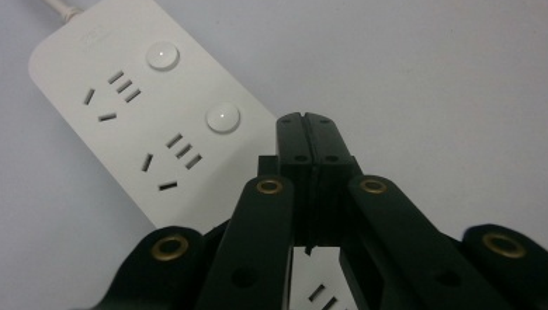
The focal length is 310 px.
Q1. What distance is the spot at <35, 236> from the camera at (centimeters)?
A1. It's about 15.2 cm away.

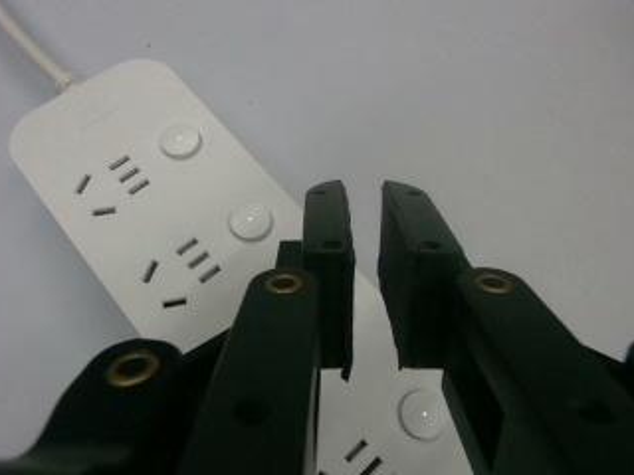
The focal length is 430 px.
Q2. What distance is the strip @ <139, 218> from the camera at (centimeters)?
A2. It's about 15.2 cm away.

